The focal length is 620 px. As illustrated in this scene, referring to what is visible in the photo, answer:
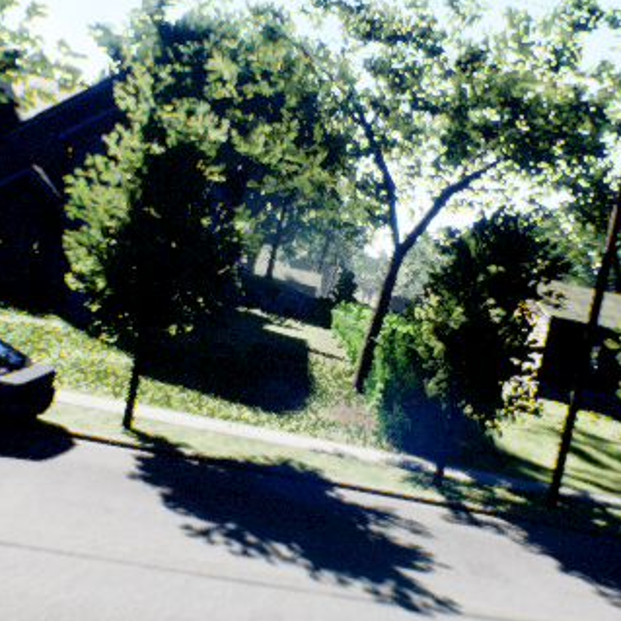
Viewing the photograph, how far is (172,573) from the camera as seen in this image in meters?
7.86

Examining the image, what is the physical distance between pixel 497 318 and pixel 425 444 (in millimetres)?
7344

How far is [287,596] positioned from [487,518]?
6219 mm

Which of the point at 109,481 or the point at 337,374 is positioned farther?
the point at 337,374

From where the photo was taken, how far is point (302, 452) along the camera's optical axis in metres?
14.5

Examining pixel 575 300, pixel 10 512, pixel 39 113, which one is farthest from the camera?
pixel 575 300

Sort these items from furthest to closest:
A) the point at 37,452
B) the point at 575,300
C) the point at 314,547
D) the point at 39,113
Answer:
1. the point at 575,300
2. the point at 39,113
3. the point at 37,452
4. the point at 314,547

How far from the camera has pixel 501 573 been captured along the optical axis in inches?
386

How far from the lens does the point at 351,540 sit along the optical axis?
10014 millimetres

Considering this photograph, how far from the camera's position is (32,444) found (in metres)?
11.8

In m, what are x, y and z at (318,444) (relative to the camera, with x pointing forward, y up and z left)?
(15.52, -3.40, -0.23)

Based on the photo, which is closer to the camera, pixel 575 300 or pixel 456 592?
pixel 456 592

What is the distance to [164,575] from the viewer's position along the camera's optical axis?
777 centimetres

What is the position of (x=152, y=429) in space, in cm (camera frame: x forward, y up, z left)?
(1398, -268, 347)

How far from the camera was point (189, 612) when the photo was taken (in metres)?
7.04

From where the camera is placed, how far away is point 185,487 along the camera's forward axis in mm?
11014

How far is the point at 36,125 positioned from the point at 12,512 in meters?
26.5

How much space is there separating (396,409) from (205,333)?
42.0 feet

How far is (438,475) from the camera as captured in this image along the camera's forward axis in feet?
45.3

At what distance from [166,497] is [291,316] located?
167 feet

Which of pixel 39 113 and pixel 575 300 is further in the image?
pixel 575 300

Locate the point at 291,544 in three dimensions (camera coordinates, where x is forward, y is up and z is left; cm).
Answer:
(942, -358, 28)

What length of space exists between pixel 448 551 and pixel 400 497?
2528 mm
